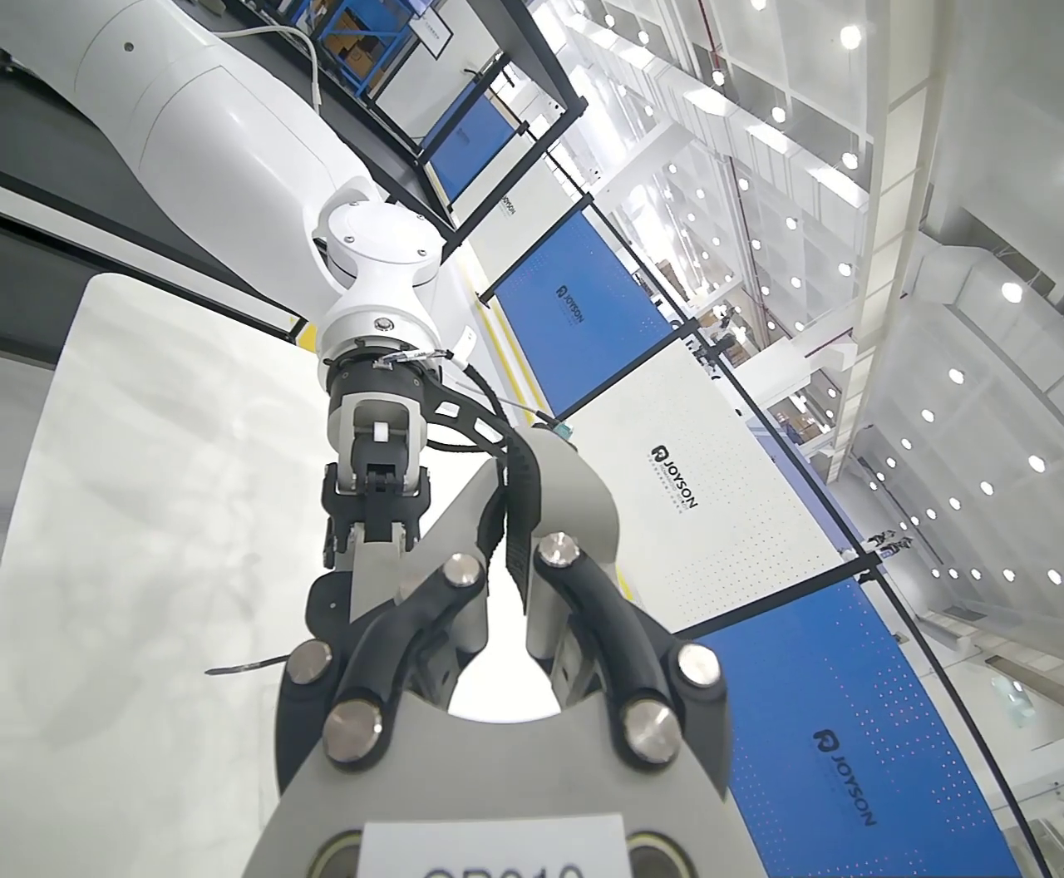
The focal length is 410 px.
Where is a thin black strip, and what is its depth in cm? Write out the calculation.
Location: (585, 199)
Opposite edges: (481, 301), (590, 194)
Span in the image = sqrt((590 - 481)**2 + (301 - 194)**2) = 153 px
True span ~ 65.8 cm
Depth = focal length * true span / span in the image = 410 * 65.8 / 153 = 176.3 cm
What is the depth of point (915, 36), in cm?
175.1
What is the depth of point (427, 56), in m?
1.78
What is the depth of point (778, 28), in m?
2.48
